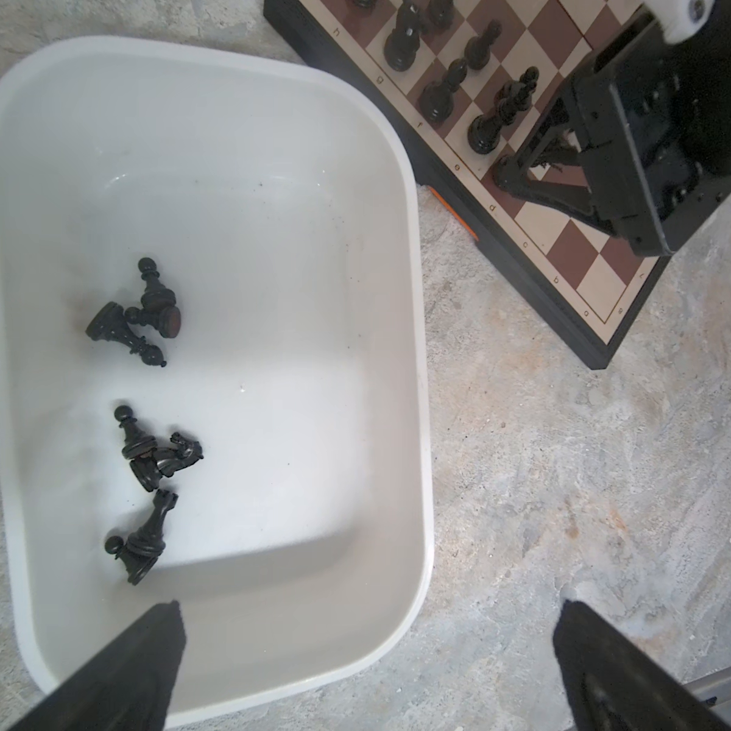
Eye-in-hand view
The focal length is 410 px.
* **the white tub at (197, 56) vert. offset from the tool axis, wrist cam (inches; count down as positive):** -5
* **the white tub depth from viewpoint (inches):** 6
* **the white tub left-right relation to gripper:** left
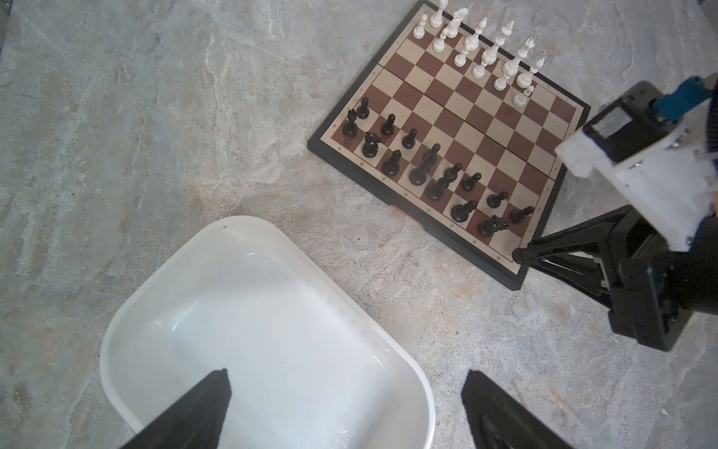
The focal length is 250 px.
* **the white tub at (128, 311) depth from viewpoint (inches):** 8
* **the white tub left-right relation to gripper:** left
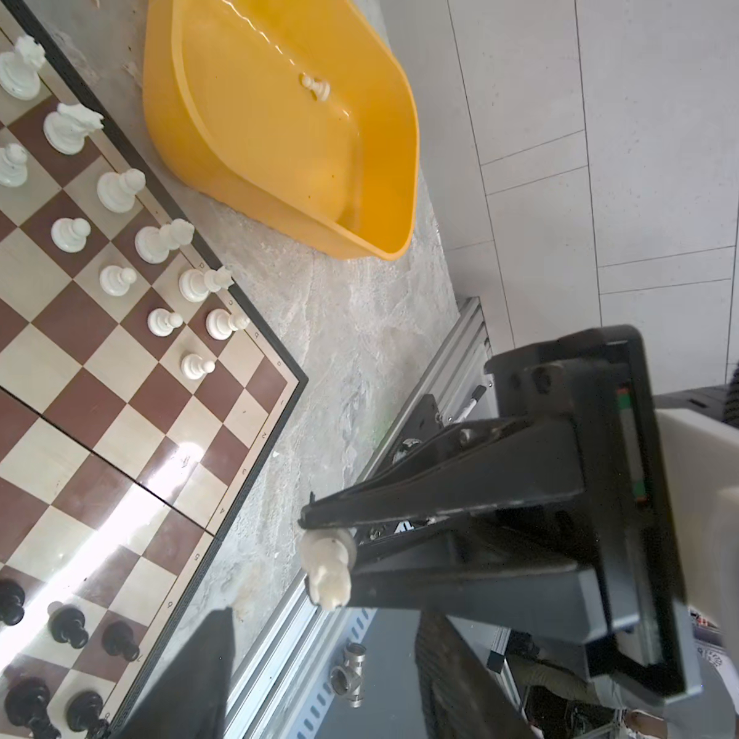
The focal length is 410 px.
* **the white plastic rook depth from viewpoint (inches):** 4
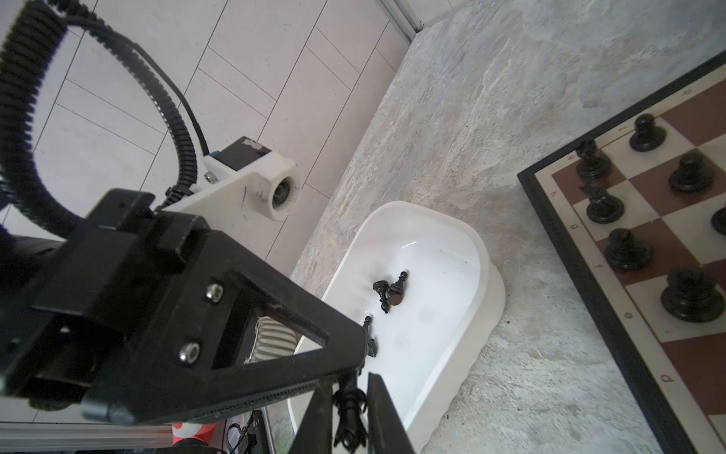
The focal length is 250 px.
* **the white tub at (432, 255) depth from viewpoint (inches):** 11
